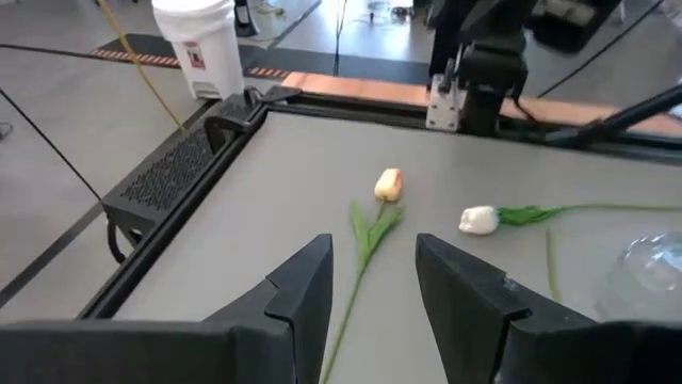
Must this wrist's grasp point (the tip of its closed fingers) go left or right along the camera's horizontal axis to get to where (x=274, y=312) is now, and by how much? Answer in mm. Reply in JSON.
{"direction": "left", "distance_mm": 22}

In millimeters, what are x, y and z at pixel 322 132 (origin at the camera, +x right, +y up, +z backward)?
(-35, 102, -565)

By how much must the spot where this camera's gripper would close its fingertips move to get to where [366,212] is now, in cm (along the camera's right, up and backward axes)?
(1.8, -0.3, -33.4)

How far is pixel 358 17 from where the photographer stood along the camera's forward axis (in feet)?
11.118

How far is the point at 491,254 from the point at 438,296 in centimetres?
34.4

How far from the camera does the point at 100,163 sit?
6.125ft

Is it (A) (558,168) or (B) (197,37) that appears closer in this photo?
(A) (558,168)

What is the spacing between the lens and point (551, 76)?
2482 mm

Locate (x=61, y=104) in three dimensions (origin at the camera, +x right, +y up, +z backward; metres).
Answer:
(-1.922, 0.621, -2.320)

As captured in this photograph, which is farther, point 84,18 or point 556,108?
point 84,18

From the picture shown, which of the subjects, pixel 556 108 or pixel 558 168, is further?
pixel 556 108

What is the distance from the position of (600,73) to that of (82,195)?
3.359m

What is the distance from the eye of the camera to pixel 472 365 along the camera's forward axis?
0.071 m

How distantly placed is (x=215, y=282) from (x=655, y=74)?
326.8 cm

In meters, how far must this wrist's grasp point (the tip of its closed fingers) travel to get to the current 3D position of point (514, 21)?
0.257

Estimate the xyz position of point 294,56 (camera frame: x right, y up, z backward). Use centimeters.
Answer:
(-39.9, 112.7, -278.6)

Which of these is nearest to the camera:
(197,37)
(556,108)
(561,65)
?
(556,108)

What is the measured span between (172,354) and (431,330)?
1.104 ft

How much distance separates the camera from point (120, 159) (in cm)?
189.5

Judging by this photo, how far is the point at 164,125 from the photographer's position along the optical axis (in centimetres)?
212.2

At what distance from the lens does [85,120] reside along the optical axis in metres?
2.179

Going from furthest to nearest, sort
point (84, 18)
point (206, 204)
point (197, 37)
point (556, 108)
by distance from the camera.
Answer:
point (84, 18)
point (197, 37)
point (556, 108)
point (206, 204)

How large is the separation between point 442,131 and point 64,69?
329.9cm

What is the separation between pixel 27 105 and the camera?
2.313 meters

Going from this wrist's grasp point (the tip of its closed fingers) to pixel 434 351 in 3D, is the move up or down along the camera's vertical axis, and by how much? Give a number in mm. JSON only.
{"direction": "down", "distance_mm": 126}

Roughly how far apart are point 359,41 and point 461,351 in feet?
10.530

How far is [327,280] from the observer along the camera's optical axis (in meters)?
0.088
